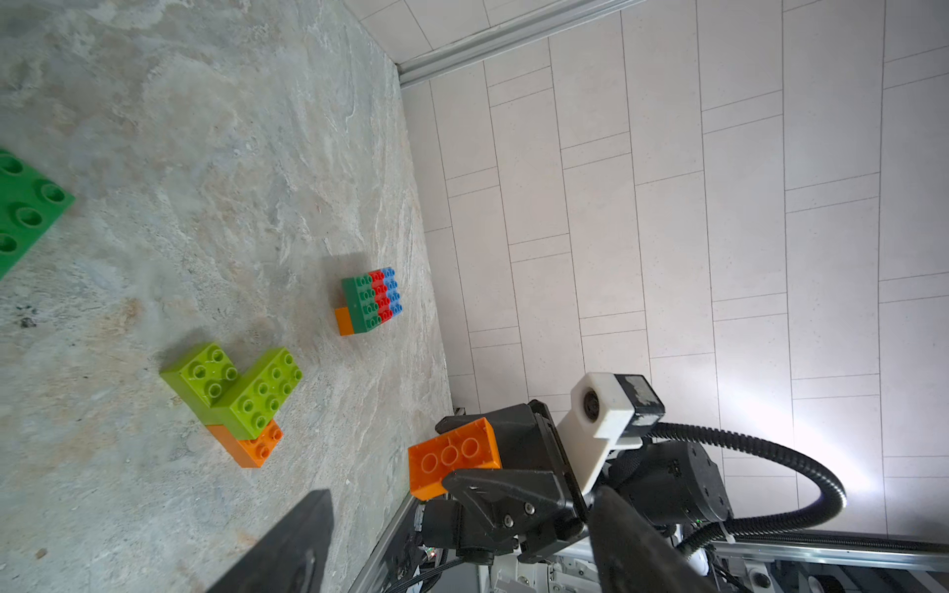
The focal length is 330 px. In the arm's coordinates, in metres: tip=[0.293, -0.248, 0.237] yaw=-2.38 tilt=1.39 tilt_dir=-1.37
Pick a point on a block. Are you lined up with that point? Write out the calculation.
Block: at (466, 447)
Where the gripper would land, going straight down: (21, 504)
Offset right in the picture ≈ 0.123 m
Offset up in the picture ≈ 0.032 m
Picture right, in the arm's axes = (cos(yaw), sin(yaw)) = (cos(-2.38), sin(-2.38)) = (-0.724, -0.690)
Picture up, in the arm's axes = (-sin(yaw), cos(yaw)) = (0.690, -0.724)
Move = offset right × picture right + offset up × picture up = 0.123 × (-0.724, -0.690) + 0.032 × (0.690, -0.724) = (-0.067, -0.108) m
New position = tip + move = (0.293, -0.248) + (-0.067, -0.108) = (0.226, -0.356) m
Distance to move = √((-0.067)² + (-0.108)²) = 0.127 m
Lined up (within 0.02 m)? 0.127 ≥ 0.02, so no
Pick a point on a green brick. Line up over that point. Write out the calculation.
Green brick: at (248, 404)
Where the gripper would land, going straight down: (21, 504)
Offset right in the picture ≈ 0.075 m
Offset up in the picture ≈ 0.061 m
Picture right, in the arm's axes = (cos(yaw), sin(yaw)) = (cos(-2.38), sin(-2.38)) = (-0.724, -0.690)
Picture up, in the arm's axes = (-sin(yaw), cos(yaw)) = (0.690, -0.724)
Move = offset right × picture right + offset up × picture up = 0.075 × (-0.724, -0.690) + 0.061 × (0.690, -0.724) = (-0.012, -0.096) m
New position = tip + move = (0.293, -0.248) + (-0.012, -0.096) = (0.281, -0.344) m
Distance to move = √((-0.012)² + (-0.096)²) = 0.097 m
Lined up before the move (within 0.02 m)? 0.097 ≥ 0.02, so no
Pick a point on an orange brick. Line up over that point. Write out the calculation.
Orange brick: at (248, 451)
Where the gripper would land, going straight down: (21, 504)
Offset right in the picture ≈ 0.101 m
Offset up in the picture ≈ 0.035 m
Picture right, in the arm's axes = (cos(yaw), sin(yaw)) = (cos(-2.38), sin(-2.38)) = (-0.724, -0.690)
Picture up, in the arm's axes = (-sin(yaw), cos(yaw)) = (0.690, -0.724)
Move = offset right × picture right + offset up × picture up = 0.101 × (-0.724, -0.690) + 0.035 × (0.690, -0.724) = (-0.049, -0.095) m
New position = tip + move = (0.293, -0.248) + (-0.049, -0.095) = (0.244, -0.343) m
Distance to move = √((-0.049)² + (-0.095)²) = 0.107 m
Lined up before the move (within 0.02 m)? 0.107 ≥ 0.02, so no
